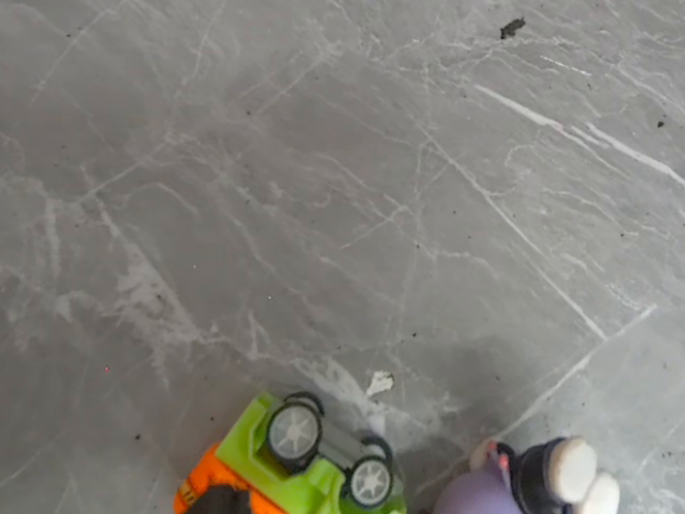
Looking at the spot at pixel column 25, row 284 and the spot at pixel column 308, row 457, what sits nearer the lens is the spot at pixel column 308, row 457.
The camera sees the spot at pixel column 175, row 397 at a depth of 0.215 m.
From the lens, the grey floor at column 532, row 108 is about 0.223 m away.
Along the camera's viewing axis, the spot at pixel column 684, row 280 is 0.218 m out.
